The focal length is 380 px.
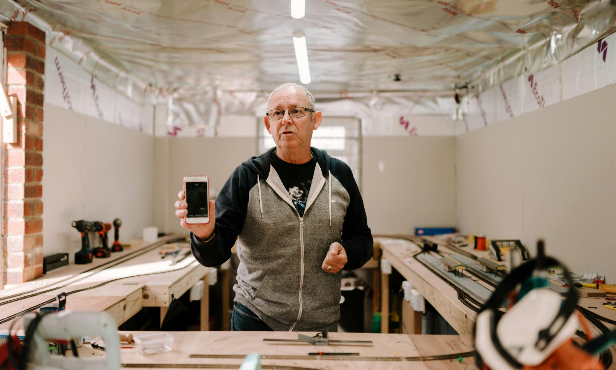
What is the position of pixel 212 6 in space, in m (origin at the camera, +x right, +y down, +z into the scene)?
(-0.52, -0.97, 2.03)

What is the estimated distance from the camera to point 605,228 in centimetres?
193

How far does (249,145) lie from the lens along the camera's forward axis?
410cm

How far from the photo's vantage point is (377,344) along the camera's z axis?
1232 millimetres

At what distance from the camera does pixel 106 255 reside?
2.71 meters

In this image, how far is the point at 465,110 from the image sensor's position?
391cm

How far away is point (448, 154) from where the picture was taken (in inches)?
161

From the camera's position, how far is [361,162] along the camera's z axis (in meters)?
4.12

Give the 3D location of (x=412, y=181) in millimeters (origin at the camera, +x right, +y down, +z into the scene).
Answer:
(1139, -35, 4098)

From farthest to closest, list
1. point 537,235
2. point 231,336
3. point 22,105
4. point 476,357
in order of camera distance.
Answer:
1. point 537,235
2. point 22,105
3. point 231,336
4. point 476,357

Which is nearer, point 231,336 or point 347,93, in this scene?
point 231,336

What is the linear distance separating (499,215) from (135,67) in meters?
3.33

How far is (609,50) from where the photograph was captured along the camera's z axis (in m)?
1.92

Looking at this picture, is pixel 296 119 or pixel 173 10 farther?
pixel 173 10

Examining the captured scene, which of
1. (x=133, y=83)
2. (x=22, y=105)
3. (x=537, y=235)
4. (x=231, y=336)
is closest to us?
(x=231, y=336)

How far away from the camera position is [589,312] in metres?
1.50

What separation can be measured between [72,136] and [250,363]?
234 centimetres

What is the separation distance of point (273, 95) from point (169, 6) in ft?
3.24

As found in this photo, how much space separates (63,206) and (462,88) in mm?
3693

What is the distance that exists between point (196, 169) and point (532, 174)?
3.15m

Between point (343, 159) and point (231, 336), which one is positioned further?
point (343, 159)

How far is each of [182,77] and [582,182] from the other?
328 cm

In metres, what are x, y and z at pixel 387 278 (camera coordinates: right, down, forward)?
(0.72, 0.85, 3.39)
